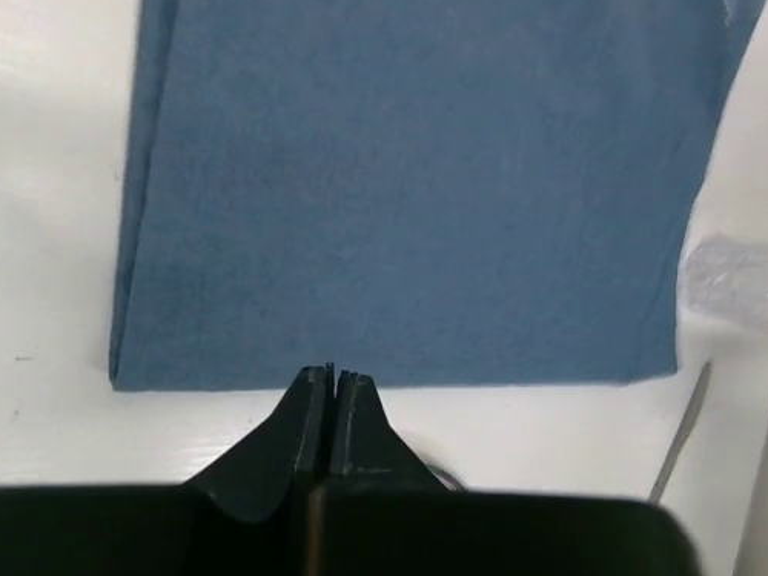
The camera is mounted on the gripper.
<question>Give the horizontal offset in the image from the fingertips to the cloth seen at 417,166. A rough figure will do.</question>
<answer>Probably 40 millimetres right.</answer>
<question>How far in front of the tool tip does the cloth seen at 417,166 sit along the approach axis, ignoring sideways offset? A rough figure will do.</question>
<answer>220 millimetres more.</answer>
